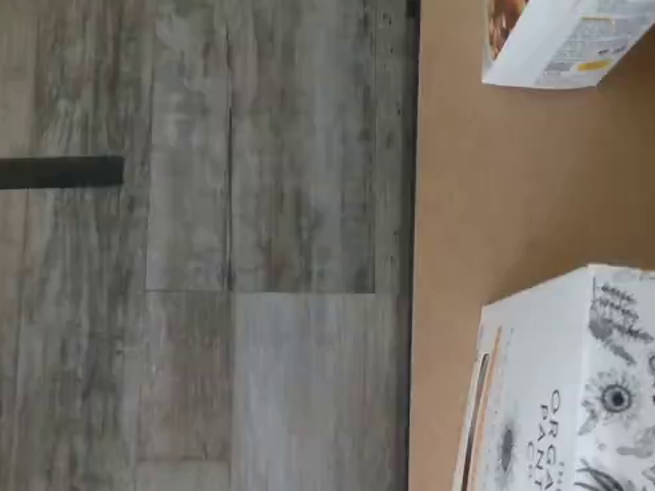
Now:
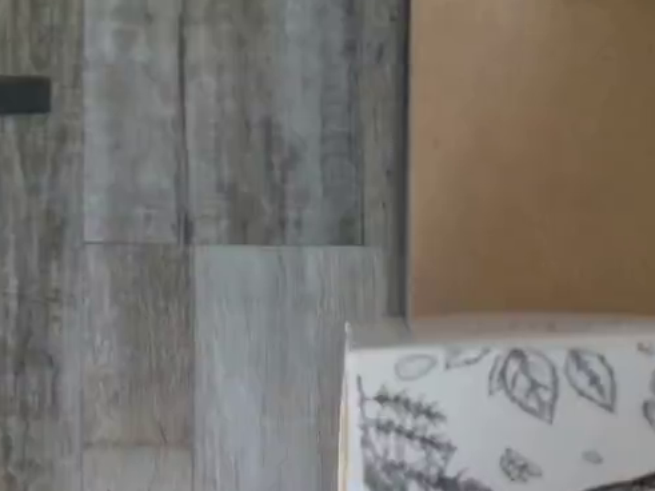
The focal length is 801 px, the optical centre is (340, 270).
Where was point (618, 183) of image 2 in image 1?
[577, 239]
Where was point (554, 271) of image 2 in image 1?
hidden
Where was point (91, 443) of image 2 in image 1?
[144, 459]
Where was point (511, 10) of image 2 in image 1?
[493, 107]
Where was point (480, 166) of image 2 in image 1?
[471, 224]
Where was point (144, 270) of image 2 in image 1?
[194, 312]
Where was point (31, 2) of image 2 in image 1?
[109, 97]
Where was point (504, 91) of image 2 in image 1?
[488, 168]
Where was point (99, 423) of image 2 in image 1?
[152, 441]
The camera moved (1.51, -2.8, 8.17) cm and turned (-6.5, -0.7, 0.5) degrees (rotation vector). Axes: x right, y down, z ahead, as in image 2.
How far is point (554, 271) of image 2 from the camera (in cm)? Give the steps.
Match in image 1: hidden, so can't triangulate
Estimated depth ≈ 30.9 cm
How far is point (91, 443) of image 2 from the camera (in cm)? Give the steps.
Match in image 1: (144, 459)
Lens distortion: small
Without the rotation = (144, 459) rotated by (6.5, 0.7, -0.5) degrees = (159, 366)
Parallax in y = 366 − 443 = -77 px
Pixels from centre = 366 − 270 = 96 px
Depth = (focal length × move down − pixels from centre × move ahead) ÷ parallax = (801 × (-2.8) − 96 × 8.17) ÷ (-77) = (-2242.8 − 784.32) ÷ (-77) = -3027.12 ÷ (-77) = 39.3 cm
